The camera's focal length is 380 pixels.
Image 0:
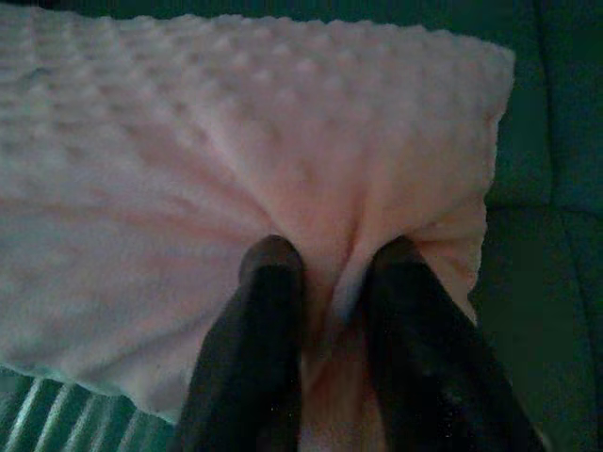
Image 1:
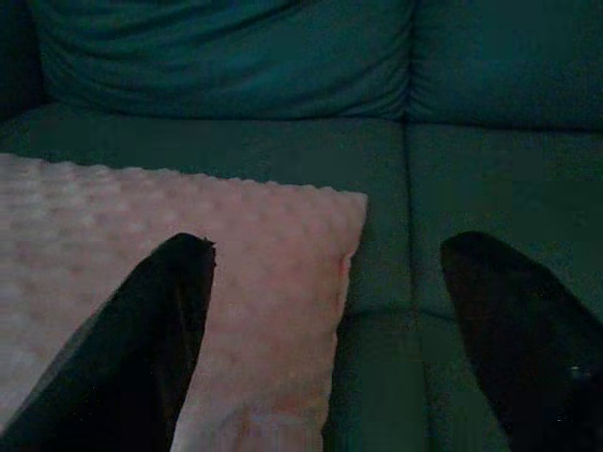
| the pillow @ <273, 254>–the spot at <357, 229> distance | 7.0cm |
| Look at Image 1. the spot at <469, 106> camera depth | 43.0cm |
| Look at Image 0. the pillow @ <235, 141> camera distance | 10.7cm |
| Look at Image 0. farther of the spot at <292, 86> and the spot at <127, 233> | The spot at <292, 86> |
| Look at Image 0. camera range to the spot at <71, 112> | 13.4cm |
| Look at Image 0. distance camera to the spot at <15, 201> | 11.1cm |
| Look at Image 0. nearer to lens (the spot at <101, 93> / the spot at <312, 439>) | The spot at <312, 439> |
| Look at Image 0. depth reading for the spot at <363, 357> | 8.4cm |
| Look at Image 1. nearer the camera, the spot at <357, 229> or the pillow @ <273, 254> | The pillow @ <273, 254> |
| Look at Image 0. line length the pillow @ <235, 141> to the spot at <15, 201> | 6.8cm |
